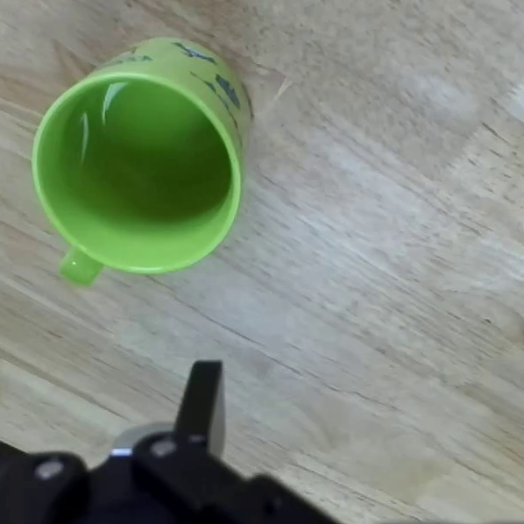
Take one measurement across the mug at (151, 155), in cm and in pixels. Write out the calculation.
Physical size ≈ 8.7 cm
Edge pixels: (32, 174), (243, 142)
Apparent size = √((243 − 32)² + (174 − 142)²) = 213 px
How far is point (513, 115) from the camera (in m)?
0.340
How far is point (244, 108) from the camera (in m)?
0.309
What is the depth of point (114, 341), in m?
0.419
